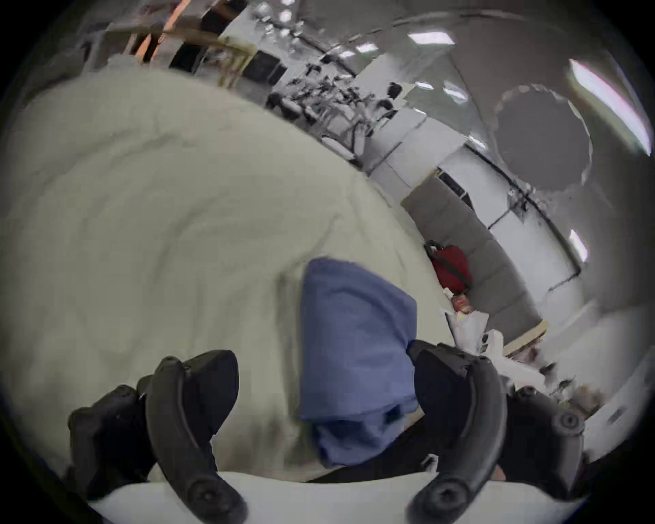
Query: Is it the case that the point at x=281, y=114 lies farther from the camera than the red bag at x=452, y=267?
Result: yes
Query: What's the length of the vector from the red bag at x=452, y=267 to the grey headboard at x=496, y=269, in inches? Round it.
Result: I get 10 in.
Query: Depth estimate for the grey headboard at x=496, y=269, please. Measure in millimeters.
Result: Maybe 696 mm.
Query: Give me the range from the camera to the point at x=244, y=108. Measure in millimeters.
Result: 539 mm.
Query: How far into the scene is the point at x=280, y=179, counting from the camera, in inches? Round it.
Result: Somewhere near 14 in.
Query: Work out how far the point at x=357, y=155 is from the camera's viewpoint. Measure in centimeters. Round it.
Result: It's 239 cm away.
